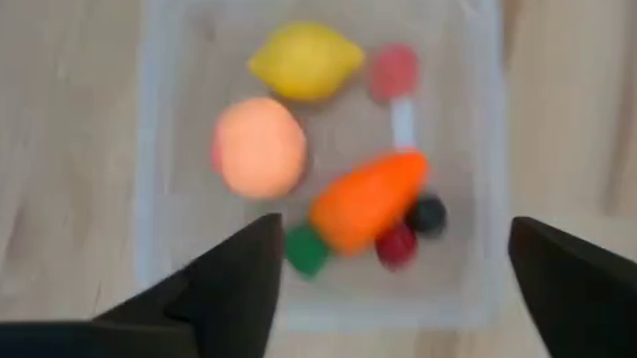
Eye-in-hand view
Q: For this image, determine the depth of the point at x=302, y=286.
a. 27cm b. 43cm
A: a. 27cm
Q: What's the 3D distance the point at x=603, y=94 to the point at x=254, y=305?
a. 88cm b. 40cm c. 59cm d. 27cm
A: d. 27cm
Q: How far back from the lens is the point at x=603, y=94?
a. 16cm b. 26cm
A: b. 26cm
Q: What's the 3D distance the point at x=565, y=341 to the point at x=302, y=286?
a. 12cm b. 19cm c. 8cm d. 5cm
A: b. 19cm
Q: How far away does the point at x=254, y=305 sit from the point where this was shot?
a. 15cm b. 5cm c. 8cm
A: c. 8cm
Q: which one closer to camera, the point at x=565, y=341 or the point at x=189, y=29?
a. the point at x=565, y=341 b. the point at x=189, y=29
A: a. the point at x=565, y=341
